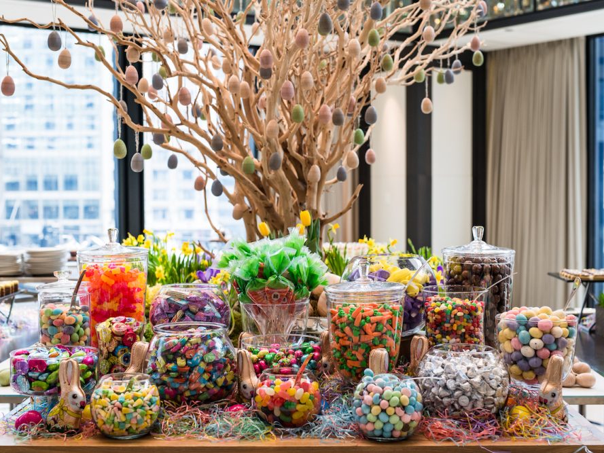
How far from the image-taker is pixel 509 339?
1.34 meters

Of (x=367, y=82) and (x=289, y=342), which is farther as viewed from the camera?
(x=367, y=82)

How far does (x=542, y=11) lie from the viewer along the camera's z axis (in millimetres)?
4552

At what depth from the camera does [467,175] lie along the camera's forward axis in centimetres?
556

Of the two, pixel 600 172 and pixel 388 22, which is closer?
pixel 388 22

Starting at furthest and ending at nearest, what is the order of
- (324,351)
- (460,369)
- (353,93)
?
(353,93)
(324,351)
(460,369)

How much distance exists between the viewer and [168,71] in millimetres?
1771

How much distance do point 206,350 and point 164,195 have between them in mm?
4001

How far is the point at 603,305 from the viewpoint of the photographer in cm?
370

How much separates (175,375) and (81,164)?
3.97 m

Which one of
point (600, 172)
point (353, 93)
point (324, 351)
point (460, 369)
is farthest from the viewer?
point (600, 172)

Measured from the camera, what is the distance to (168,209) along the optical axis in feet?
17.0

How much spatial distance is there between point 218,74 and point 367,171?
160cm

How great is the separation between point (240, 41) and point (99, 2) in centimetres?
276

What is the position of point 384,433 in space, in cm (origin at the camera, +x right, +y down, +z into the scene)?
(14, 34, 116)

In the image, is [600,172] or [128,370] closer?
[128,370]

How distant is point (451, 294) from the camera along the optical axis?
57.0 inches

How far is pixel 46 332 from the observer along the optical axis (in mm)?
1431

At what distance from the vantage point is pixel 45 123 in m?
4.82

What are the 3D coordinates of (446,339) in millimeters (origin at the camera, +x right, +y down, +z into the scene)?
(292, 229, 1438)

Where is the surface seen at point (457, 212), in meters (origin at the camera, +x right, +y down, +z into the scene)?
(1.21, -0.11, 5.56)

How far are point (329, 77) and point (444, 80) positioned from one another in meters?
0.40

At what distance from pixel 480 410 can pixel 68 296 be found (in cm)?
84
